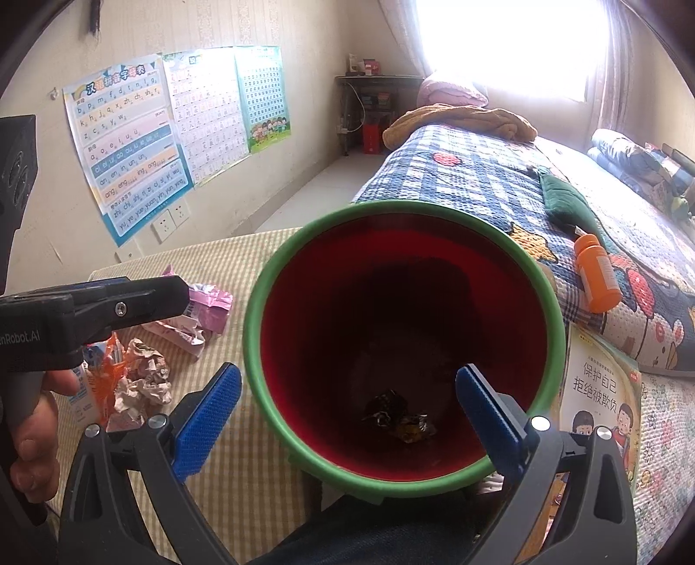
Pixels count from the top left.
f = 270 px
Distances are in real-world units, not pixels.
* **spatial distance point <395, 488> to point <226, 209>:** 124.3 cm.
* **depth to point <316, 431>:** 19.6 cm.
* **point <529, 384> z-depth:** 16.0 cm.
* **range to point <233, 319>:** 31.8 cm.
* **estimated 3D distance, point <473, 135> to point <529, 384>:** 110.0 cm.
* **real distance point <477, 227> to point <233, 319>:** 29.7 cm.
